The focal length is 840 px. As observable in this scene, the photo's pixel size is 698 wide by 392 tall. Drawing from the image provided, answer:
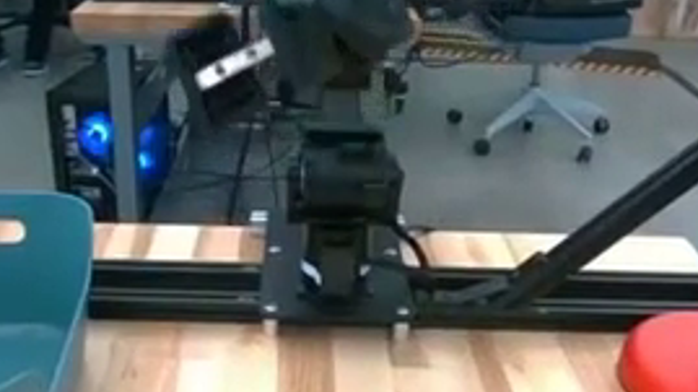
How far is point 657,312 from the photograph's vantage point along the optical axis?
2.350 ft

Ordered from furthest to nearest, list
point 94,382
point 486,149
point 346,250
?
point 486,149
point 346,250
point 94,382

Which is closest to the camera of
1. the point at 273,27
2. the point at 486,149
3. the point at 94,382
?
the point at 273,27

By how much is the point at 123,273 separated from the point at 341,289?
0.197m

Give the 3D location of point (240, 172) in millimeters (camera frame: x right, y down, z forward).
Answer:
(-354, -72, 2703)

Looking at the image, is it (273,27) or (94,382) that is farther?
(94,382)

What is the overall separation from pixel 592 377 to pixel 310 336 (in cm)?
22.0

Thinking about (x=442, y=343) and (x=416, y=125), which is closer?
(x=442, y=343)

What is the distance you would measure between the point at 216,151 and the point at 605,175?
146.6 centimetres

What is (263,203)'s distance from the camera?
2.535 metres

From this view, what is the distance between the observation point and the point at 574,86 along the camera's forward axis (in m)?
4.353

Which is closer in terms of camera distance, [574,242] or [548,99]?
[574,242]

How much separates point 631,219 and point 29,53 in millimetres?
4024

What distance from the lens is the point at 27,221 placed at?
0.628m

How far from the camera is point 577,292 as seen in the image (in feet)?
2.439

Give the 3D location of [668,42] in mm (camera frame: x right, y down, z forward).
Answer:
(1794, -850, 5169)

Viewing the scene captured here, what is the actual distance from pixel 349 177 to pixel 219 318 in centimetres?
16.8

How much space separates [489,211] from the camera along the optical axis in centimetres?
293.7

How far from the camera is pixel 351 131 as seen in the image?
64.1 centimetres

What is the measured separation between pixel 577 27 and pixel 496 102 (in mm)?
855

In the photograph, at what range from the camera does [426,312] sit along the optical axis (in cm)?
70.1

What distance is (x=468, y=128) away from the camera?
3713 mm

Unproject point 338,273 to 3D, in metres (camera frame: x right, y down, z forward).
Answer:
(-0.010, 0.064, 0.686)
